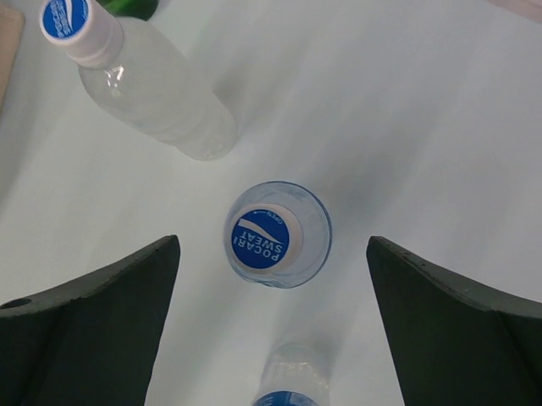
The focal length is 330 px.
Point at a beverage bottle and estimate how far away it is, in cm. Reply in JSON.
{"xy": [134, 72], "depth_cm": 18.8}
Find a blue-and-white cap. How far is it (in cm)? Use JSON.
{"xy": [78, 25], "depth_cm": 15.5}
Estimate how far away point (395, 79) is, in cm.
33.9
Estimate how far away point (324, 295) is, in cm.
33.6
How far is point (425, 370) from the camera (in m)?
0.094
